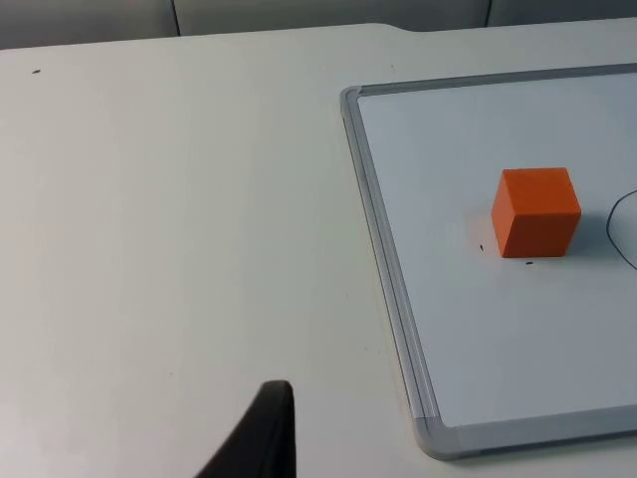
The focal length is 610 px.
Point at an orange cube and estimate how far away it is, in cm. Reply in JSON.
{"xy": [535, 213], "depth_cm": 43.9}
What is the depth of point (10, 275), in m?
0.486
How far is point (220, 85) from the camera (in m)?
0.654
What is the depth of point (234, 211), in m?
0.529
